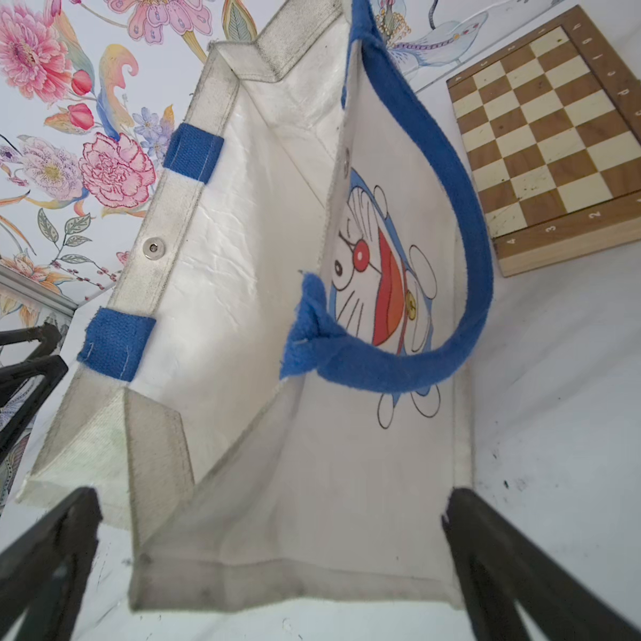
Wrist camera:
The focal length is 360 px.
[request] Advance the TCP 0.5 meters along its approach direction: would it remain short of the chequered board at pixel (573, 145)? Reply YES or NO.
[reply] NO
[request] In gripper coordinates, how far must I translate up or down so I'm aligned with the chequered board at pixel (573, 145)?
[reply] The up/down move of the end effector in its own frame that lines it up with the chequered board at pixel (573, 145) is 0.069 meters up.
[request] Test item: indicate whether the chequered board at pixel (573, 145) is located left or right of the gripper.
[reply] From the hand's current position, the chequered board at pixel (573, 145) is to the right.
